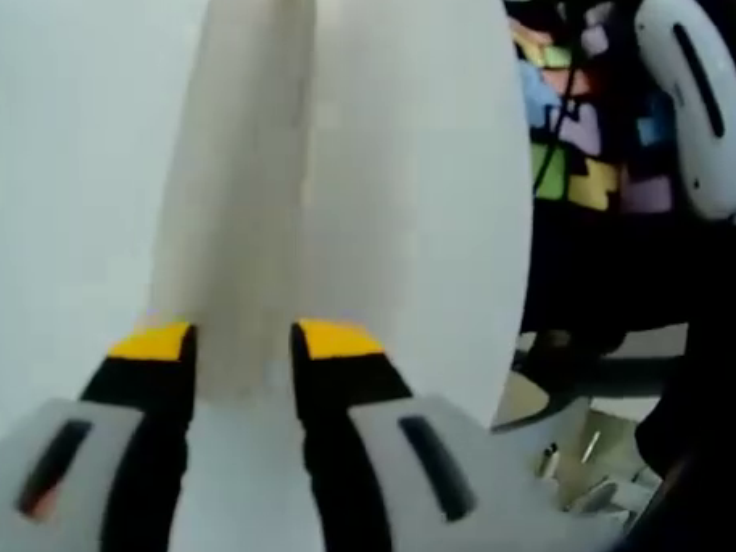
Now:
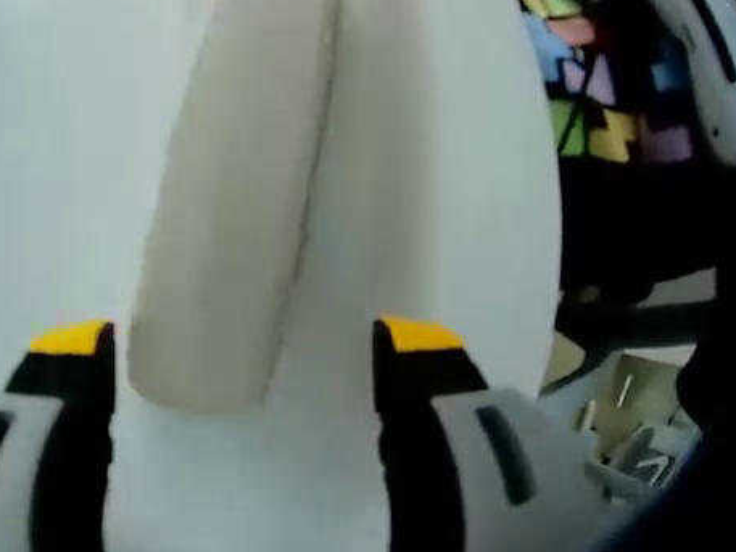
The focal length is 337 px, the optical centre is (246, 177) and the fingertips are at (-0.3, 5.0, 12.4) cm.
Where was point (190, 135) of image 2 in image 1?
[191, 134]
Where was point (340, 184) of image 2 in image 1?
[316, 189]
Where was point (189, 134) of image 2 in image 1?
[190, 133]
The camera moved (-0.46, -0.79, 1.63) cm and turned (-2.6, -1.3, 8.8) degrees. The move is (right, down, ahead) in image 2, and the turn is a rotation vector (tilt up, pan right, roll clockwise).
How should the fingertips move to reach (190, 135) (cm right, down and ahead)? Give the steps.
Same point in image 1: (191, 134)
Lens distortion: too large to triangulate
Estimated depth ≈ 13.2 cm
Right of the camera = (x − centre x) × depth ÷ focal length = (190 − 246) × 13.2 ÷ 337 = -2.2 cm
Down from the camera = (y − centre y) × depth ÷ focal length = (135 − 177) × 13.2 ÷ 337 = -1.6 cm
From the fingertips = (right, down, depth) − fingertips = (-2.2, -1.6, 13.2) − (-0.3, 5.0, 12.4) = (-1.9, -6.6, 0.8) cm
Between the fingers? no
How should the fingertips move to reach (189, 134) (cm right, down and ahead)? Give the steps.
Same point in image 1: (190, 133)
Lens distortion: small
Corrected for the turn = (190, 133) rotated by (2.6, 1.3, -8.8) degrees = (190, 126)
Shift in y = 126 − 134 = -8 px, too small to triangulate
Estimated depth ≈ 13.3 cm
Right of the camera = (x − centre x) × depth ÷ focal length = (189 − 246) × 13.3 ÷ 337 = -2.2 cm
Down from the camera = (y − centre y) × depth ÷ focal length = (134 − 177) × 13.3 ÷ 337 = -1.7 cm
From the fingertips = (right, down, depth) − fingertips = (-2.2, -1.7, 13.3) − (-0.3, 5.0, 12.4) = (-1.9, -6.7, 0.9) cm
Between the fingers? no
